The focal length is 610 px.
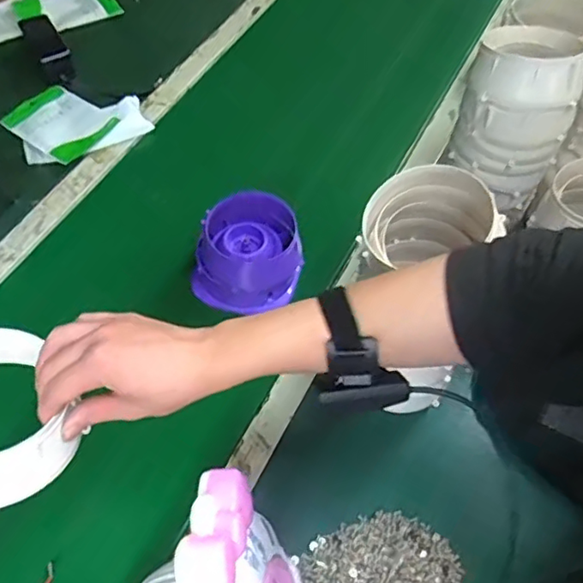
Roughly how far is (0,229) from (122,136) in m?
0.23

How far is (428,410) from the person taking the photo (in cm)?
70.3

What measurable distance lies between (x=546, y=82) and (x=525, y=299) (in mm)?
358

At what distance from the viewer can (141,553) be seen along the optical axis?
0.78 meters

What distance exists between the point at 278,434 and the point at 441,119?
0.58 metres

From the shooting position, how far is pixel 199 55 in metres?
1.10

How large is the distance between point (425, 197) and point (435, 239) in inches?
2.76

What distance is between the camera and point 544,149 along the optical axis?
2.279ft

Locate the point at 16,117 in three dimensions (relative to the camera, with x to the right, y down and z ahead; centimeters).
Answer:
(-43.5, -27.6, 96.0)

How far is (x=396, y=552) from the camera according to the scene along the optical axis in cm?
60.3

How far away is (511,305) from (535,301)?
0.02 m

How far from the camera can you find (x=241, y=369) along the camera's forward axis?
16.40 inches

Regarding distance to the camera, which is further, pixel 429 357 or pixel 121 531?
pixel 121 531

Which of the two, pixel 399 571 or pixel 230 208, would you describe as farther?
pixel 230 208

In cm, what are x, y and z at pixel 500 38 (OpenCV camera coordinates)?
(23.5, -28.5, 68.3)

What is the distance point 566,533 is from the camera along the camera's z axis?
0.65 meters

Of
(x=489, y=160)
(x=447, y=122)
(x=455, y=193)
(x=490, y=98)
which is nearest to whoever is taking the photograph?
(x=455, y=193)

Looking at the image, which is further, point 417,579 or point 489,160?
point 489,160

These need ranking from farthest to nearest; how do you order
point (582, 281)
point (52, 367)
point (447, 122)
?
point (447, 122) → point (52, 367) → point (582, 281)

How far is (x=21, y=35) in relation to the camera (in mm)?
1011

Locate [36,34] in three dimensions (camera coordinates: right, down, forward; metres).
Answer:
(-0.428, -0.431, 1.017)

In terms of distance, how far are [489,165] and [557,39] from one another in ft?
0.52

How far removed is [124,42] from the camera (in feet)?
3.51
